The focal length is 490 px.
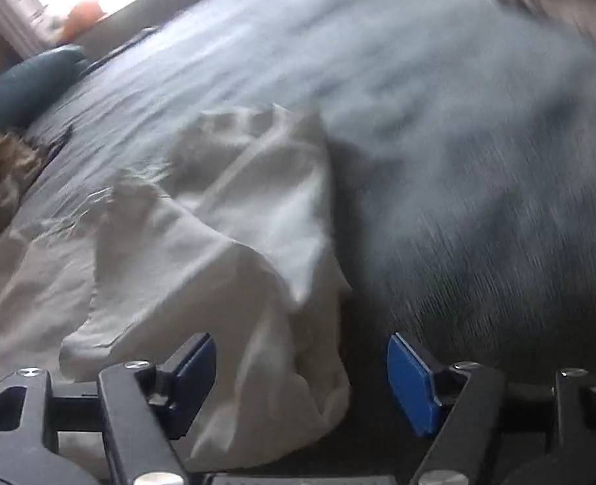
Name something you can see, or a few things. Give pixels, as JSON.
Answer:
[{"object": "crumpled white cotton garment", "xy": [241, 256]}]

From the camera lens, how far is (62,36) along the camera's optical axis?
86.45 inches

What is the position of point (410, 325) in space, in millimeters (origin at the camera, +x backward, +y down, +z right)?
(-202, 35, 48)

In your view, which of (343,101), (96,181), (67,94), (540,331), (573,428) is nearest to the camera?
(573,428)

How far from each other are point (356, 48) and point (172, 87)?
0.36 meters

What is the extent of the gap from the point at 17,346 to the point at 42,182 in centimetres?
47.4

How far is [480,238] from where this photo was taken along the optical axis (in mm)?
217

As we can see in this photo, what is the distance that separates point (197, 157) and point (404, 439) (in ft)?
0.83

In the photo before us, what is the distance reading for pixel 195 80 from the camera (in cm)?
68.5

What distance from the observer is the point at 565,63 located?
0.28m

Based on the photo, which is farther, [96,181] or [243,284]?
[96,181]

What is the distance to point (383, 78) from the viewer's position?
1.271 ft

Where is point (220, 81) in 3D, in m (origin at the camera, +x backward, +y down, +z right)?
(-0.619, -0.214, -0.103)

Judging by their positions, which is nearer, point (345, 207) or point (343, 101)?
point (345, 207)

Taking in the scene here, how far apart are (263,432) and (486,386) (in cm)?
8.4

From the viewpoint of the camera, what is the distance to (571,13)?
285mm

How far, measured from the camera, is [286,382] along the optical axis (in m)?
0.15

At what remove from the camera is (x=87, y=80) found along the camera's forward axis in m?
1.41
